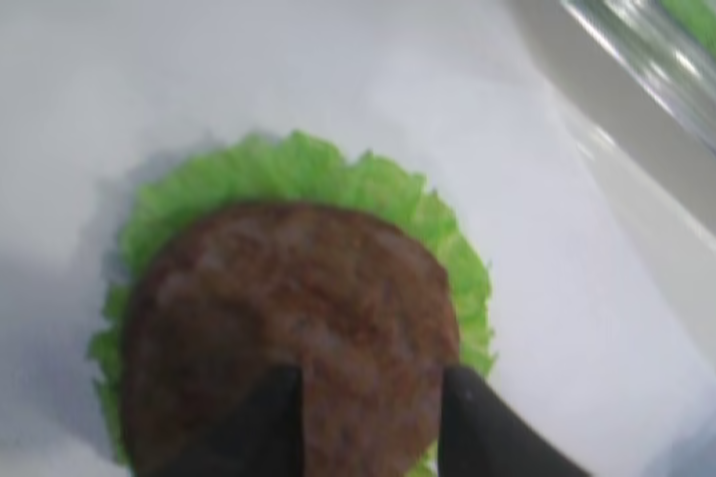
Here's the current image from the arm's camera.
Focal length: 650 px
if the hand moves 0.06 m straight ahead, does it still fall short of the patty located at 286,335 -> No
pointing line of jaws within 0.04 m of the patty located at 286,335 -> Yes
